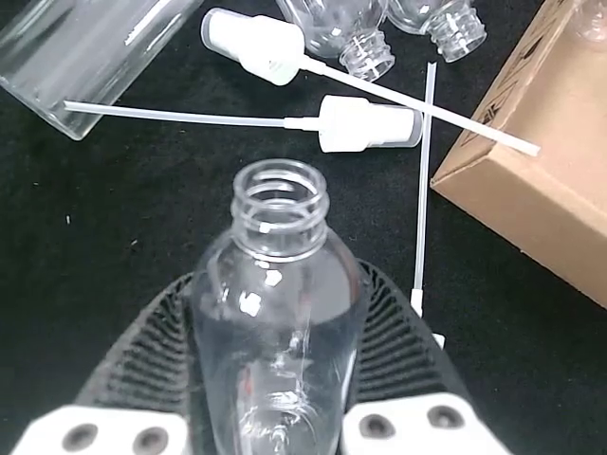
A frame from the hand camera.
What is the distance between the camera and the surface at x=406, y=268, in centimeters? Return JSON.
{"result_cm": 18.7}
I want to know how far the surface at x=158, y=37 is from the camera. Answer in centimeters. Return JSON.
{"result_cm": 18.1}
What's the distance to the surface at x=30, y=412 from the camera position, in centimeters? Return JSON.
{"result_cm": 16.7}
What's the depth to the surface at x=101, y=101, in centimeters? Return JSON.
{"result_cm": 17.3}
